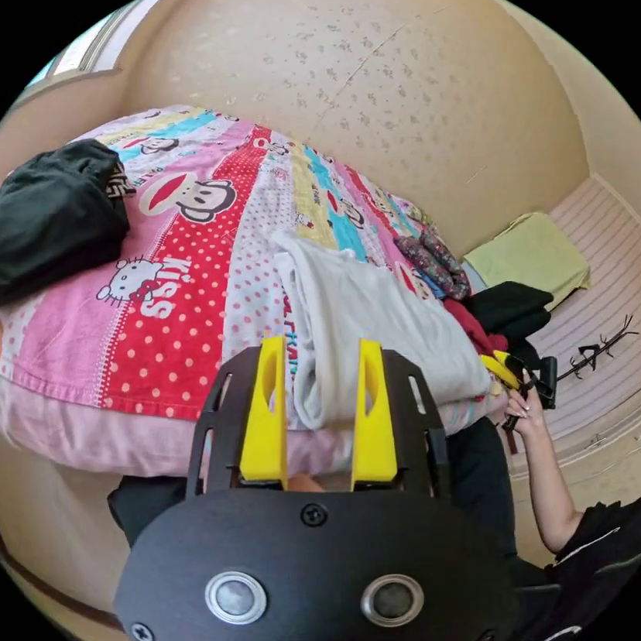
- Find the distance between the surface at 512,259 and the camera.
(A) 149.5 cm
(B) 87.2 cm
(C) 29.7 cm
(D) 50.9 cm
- (A)
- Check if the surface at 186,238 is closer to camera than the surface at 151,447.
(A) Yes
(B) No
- (B)
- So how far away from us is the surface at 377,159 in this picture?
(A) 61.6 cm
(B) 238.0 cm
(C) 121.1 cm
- (C)
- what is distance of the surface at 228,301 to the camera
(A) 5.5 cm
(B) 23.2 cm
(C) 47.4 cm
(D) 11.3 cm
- (B)
